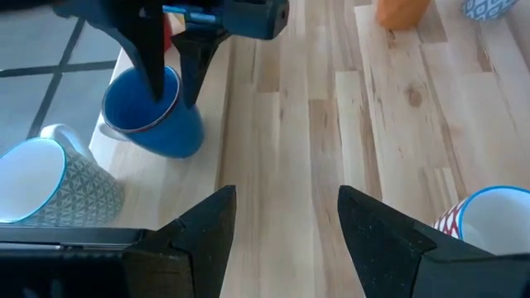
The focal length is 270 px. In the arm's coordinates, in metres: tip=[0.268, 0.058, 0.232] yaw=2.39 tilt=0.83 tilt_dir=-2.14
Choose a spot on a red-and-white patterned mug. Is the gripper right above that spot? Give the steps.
Red-and-white patterned mug: at (486, 220)
Where the gripper would land: (314, 256)
Offset right in the picture: about 0.180 m
Offset up in the picture: about 0.027 m
Picture right, in the arm's axes = (cos(yaw), sin(yaw)) = (cos(2.39), sin(2.39)) = (-0.731, 0.683)
Picture up, in the arm's axes = (-sin(yaw), cos(yaw)) = (-0.683, -0.731)
Move = offset right * picture right + offset up * picture up = 0.180 * (-0.731, 0.683) + 0.027 * (-0.683, -0.731) = (-0.150, 0.103) m
New position = tip + move = (0.268, 0.058) + (-0.150, 0.103) = (0.118, 0.161) m
Length of the move = sqrt((-0.150)^2 + 0.103^2) = 0.182 m
Lined up (within 0.02 m)? 0.182 >= 0.02, so no
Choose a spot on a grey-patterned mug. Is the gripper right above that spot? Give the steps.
Grey-patterned mug: at (60, 193)
Where the gripper would land: (314, 256)
Offset right in the picture: about -0.222 m
Offset up in the picture: about 0.043 m
Picture right, in the arm's axes = (cos(yaw), sin(yaw)) = (cos(2.39), sin(2.39)) = (-0.731, 0.683)
Picture up, in the arm's axes = (-sin(yaw), cos(yaw)) = (-0.683, -0.731)
Move = offset right * picture right + offset up * picture up = -0.222 * (-0.731, 0.683) + 0.043 * (-0.683, -0.731) = (0.133, -0.183) m
New position = tip + move = (0.268, 0.058) + (0.133, -0.183) = (0.401, -0.125) m
Length of the move = sqrt(0.133^2 + (-0.183)^2) = 0.226 m
Lined up (within 0.02 m)? 0.226 >= 0.02, so no
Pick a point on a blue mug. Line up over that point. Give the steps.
Blue mug: at (161, 125)
Where the gripper would land: (314, 256)
Offset right in the picture: about -0.133 m
Offset up in the picture: about 0.107 m
Picture right, in the arm's axes = (cos(yaw), sin(yaw)) = (cos(2.39), sin(2.39)) = (-0.731, 0.683)
Picture up, in the arm's axes = (-sin(yaw), cos(yaw)) = (-0.683, -0.731)
Move = offset right * picture right + offset up * picture up = -0.133 * (-0.731, 0.683) + 0.107 * (-0.683, -0.731) = (0.024, -0.169) m
New position = tip + move = (0.268, 0.058) + (0.024, -0.169) = (0.292, -0.111) m
Length of the move = sqrt(0.024^2 + (-0.169)^2) = 0.171 m
Lined up before moving (within 0.02 m)? 0.171 >= 0.02, so no
